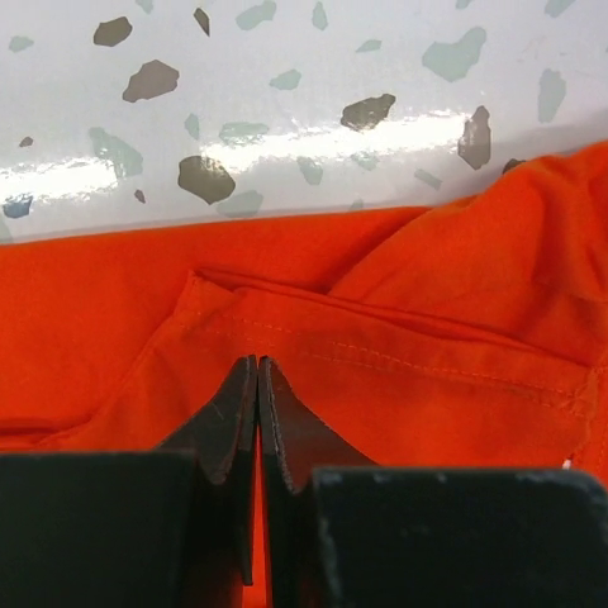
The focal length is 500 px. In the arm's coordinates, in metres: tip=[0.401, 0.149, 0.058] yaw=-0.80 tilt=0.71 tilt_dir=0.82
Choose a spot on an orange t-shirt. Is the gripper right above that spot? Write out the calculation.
Orange t-shirt: pixel (478, 329)
Spot straight below the gripper: (261, 348)
Offset right in the image: about 0.075 m
Offset up in the image: about 0.008 m
Image right, in the arm's axes = (cos(yaw), sin(yaw)) = (cos(-0.80), sin(-0.80)) = (0.697, -0.717)
Image up, in the arm's axes = (-sin(yaw), cos(yaw)) = (0.717, 0.697)
Move = offset right * image right + offset up * image up = 0.075 * (0.697, -0.717) + 0.008 * (0.717, 0.697) = (0.058, -0.048) m
Target = tip + move = (0.401, 0.149) + (0.058, -0.048) = (0.459, 0.101) m
Length of the move = sqrt(0.058^2 + (-0.048)^2) = 0.075 m
Lined up (within 0.02 m)? 0.075 >= 0.02, so no
